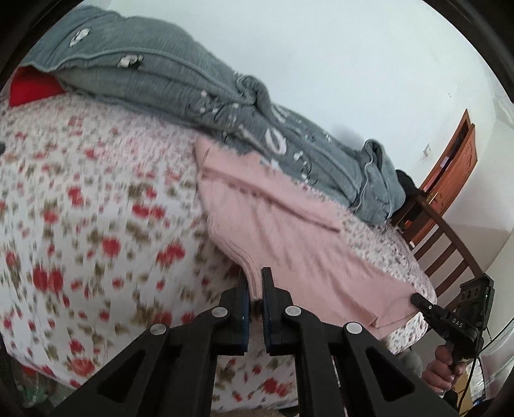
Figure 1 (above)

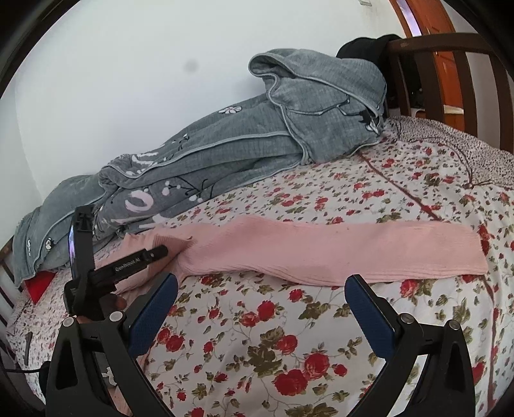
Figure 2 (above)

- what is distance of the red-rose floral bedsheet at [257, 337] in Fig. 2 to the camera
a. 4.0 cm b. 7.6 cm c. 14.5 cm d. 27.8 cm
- c
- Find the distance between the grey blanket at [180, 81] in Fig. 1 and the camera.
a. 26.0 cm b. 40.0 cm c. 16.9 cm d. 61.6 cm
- b
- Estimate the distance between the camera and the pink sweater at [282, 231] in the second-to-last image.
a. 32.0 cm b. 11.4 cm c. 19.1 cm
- a
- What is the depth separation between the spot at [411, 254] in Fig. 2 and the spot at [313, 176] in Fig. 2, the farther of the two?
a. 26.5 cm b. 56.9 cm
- a
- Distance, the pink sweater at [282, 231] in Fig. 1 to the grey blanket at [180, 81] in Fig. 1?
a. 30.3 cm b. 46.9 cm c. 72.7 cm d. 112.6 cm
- b
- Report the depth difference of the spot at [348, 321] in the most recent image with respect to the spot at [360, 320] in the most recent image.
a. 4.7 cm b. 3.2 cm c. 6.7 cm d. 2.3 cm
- a
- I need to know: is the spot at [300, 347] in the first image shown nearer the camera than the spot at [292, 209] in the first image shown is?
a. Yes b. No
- a
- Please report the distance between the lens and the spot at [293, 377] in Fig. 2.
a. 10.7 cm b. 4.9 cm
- a
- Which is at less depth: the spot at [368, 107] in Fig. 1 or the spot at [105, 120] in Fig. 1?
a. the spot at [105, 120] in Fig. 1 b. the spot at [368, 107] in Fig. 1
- a
